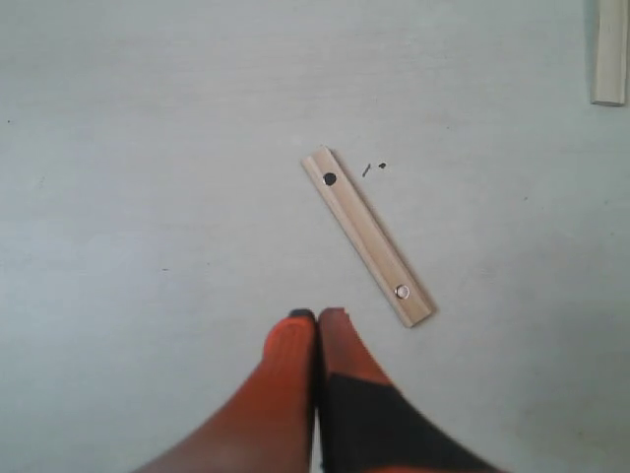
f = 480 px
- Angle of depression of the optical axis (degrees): 82
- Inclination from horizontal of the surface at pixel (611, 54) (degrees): 9
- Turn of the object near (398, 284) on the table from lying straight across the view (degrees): 58
